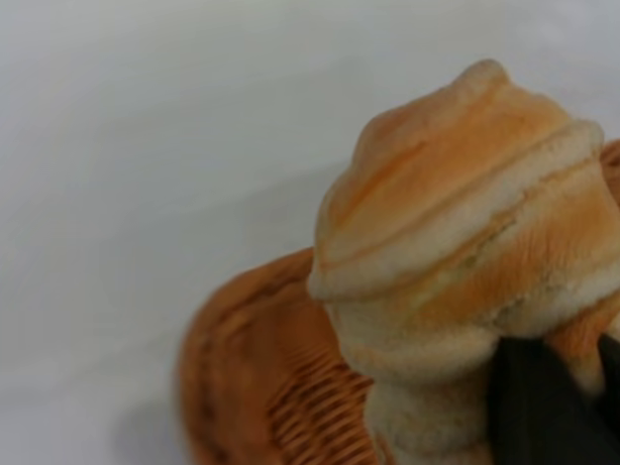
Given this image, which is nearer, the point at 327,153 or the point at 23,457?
the point at 23,457

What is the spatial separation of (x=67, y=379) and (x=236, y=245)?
100 mm

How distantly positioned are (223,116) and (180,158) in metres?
0.04

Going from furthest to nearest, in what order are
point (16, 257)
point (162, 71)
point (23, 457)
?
point (162, 71)
point (16, 257)
point (23, 457)

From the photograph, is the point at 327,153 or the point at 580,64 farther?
the point at 580,64

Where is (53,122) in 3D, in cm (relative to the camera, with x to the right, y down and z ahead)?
(-13.3, -5.7, 32.6)

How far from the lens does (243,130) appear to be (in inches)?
13.56

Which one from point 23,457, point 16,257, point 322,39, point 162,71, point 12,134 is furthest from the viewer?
point 322,39

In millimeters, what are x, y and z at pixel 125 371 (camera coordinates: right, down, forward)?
(-84, 64, 286)

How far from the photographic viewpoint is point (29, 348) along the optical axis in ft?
0.93

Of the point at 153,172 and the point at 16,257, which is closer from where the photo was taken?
the point at 16,257

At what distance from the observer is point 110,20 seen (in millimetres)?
354

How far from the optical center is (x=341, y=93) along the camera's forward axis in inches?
14.36

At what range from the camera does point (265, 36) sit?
369 mm

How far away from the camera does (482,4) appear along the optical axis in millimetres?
407

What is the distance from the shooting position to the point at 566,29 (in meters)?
0.41

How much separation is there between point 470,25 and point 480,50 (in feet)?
0.06

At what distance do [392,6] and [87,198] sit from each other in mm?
221

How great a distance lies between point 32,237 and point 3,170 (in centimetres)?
3.9

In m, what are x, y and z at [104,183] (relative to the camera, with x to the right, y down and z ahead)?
(-0.105, -0.025, 0.319)

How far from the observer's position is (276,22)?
1.228 ft

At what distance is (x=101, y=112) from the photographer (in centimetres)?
33.3

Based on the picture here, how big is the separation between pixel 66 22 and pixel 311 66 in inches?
5.44
